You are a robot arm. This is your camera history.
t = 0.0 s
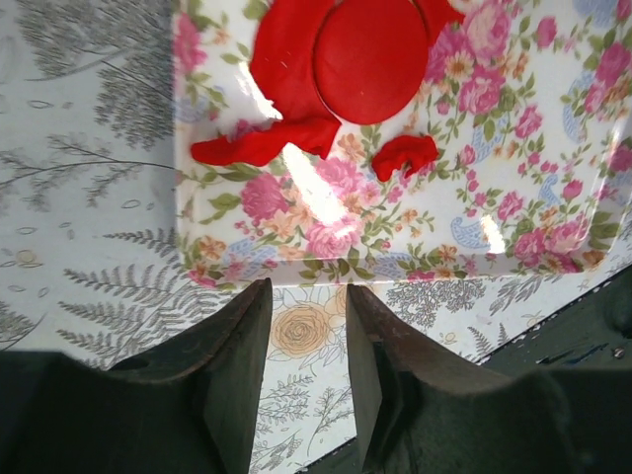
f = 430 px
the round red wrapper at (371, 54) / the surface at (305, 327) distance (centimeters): 16.6
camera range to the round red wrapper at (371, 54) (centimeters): 21.5
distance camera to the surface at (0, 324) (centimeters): 22.1
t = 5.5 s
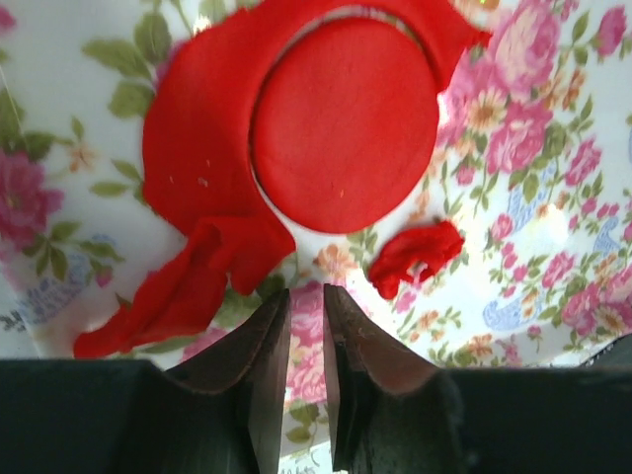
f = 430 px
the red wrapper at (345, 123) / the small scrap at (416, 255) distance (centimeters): 5.9
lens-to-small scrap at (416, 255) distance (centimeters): 15.9
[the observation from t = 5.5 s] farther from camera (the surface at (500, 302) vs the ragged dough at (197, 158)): surface at (500, 302)
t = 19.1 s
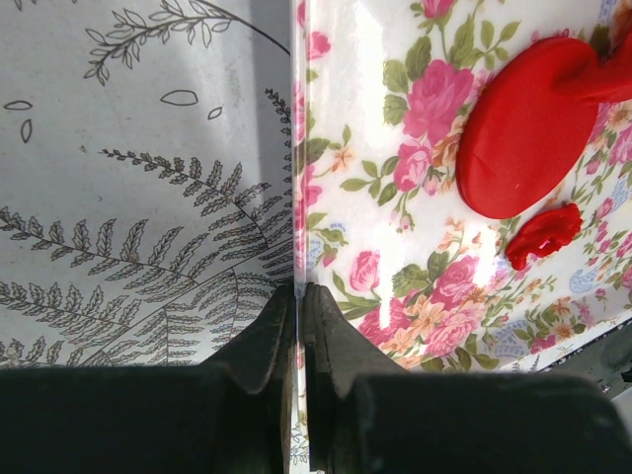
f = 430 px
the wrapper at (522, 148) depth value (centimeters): 14.9
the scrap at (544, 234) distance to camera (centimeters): 18.8
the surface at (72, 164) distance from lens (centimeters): 10.0
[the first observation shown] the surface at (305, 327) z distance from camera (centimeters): 27.5
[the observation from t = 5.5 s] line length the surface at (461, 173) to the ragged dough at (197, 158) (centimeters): 9.5
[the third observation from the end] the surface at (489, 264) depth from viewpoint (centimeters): 28.5
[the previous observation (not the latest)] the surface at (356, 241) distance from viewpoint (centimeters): 15.3
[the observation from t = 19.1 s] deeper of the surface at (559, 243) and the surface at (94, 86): surface at (559, 243)
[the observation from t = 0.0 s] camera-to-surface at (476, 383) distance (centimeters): 6.2
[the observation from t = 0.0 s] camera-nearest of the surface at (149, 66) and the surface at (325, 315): surface at (149, 66)
